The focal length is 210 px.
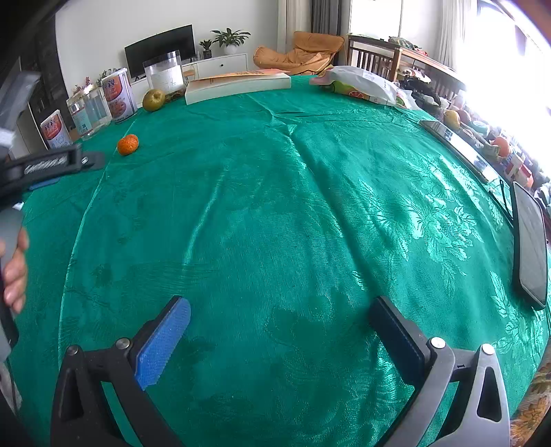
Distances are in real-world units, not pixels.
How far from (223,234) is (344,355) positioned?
10.6cm

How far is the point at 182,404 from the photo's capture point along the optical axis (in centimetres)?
7.6

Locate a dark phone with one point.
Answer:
(530, 247)

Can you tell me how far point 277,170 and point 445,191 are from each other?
17.8 cm

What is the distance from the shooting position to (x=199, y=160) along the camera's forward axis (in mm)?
194

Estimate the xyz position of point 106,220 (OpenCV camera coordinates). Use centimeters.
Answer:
(-16.2, -1.5, 15.1)

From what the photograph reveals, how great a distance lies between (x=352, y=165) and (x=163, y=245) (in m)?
0.17

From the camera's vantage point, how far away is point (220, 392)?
0.08m

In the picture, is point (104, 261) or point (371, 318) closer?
point (371, 318)

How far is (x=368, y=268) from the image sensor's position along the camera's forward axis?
12.3 centimetres

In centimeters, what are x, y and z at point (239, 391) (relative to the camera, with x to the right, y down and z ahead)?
(-2.0, 7.8, 8.4)

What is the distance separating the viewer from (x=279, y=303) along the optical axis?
0.369ft

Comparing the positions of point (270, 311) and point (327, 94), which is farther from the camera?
point (327, 94)

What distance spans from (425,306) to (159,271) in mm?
174

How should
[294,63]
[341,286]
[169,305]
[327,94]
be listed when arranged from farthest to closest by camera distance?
[294,63] > [327,94] > [341,286] > [169,305]

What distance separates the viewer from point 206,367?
0.09 m

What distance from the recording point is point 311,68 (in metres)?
1.28

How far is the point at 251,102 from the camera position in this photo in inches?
11.45

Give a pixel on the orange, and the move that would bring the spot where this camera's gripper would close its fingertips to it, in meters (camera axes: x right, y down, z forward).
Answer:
(127, 145), offset (-0.199, -0.156, 0.078)
